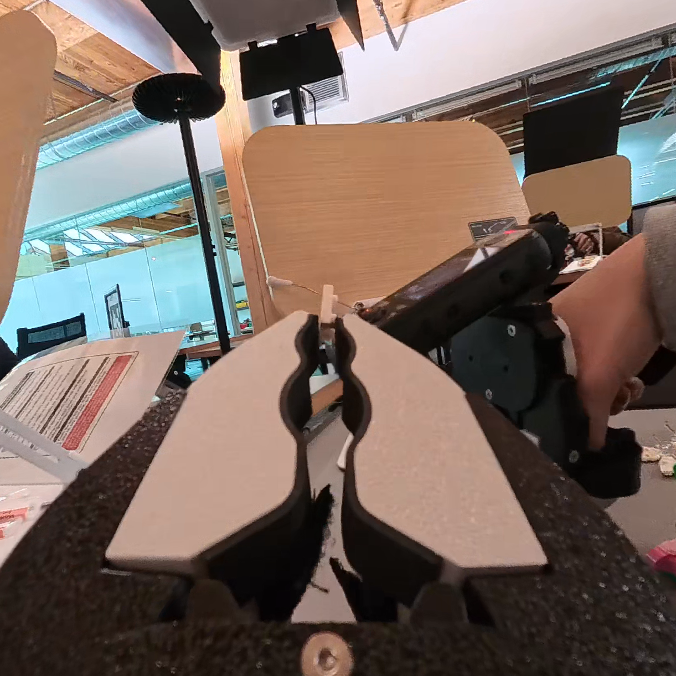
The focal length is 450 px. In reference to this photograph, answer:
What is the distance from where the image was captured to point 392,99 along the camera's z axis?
389.4 cm

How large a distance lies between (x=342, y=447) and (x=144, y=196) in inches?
190.54

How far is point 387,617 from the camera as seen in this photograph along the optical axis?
0.753 feet

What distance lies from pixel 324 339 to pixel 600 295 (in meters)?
0.154

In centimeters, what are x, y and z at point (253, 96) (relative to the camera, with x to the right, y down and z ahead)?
(-15.1, -41.5, 77.6)

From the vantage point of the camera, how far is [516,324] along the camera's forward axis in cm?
21.1

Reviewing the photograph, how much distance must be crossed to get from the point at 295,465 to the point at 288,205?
425 millimetres

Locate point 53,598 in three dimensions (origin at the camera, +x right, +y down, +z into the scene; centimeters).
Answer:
(-3.8, 3.4, 5.6)

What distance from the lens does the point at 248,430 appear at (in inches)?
3.31

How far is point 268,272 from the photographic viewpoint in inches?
17.32

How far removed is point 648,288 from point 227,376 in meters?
0.207

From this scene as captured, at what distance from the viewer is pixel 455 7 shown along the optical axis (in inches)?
144.11

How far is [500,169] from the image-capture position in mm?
574

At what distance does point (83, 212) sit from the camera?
188.08 inches

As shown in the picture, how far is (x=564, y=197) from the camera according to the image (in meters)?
1.633

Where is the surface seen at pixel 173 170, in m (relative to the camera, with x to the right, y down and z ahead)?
(-1.646, -1.645, 4.386)

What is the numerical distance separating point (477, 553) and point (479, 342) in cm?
18.6

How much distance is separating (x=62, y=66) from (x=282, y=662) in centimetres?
542.7
